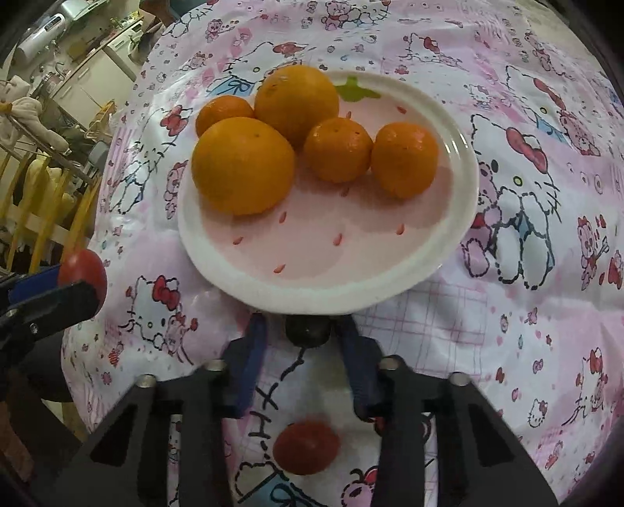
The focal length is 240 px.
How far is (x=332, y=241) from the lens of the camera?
0.139 m

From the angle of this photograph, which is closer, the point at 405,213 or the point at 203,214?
the point at 405,213

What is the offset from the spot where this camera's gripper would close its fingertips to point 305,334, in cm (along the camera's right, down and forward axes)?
(0.0, -0.1, -1.8)

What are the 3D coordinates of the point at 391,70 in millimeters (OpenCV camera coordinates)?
(88, -187, 171)

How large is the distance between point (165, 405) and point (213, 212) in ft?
0.411

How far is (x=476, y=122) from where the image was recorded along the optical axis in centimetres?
12.8

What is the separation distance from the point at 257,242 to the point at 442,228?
4.22 inches

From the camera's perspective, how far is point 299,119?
0.136 metres

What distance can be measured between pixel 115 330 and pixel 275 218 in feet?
0.523

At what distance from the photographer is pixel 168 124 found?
0.642 feet

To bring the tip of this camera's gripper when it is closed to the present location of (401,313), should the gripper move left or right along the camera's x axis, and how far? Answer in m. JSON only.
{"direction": "right", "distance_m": 0.050}

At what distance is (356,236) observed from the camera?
13.6cm

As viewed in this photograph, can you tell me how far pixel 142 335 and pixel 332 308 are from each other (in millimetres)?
143

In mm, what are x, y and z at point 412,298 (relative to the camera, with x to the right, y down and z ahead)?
(57, 20, 115)

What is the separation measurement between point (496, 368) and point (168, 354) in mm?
200

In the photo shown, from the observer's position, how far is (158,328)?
5.66 inches

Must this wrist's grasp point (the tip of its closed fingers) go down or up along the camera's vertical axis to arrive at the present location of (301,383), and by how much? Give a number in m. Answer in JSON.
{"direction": "down", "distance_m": 0.029}

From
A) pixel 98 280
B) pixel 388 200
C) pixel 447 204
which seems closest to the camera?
pixel 98 280

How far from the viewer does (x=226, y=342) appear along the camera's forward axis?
0.430 ft

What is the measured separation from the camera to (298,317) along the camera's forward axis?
4.50 inches

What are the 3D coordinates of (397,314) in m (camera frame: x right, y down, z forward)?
(0.049, 0.028, 0.115)

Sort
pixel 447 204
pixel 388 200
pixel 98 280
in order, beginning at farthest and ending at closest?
1. pixel 388 200
2. pixel 447 204
3. pixel 98 280

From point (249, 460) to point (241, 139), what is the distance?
0.607ft

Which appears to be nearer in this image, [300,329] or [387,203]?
[300,329]

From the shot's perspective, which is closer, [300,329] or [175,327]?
[300,329]

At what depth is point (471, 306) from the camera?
10.4 centimetres

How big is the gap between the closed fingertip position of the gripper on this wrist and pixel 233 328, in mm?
42
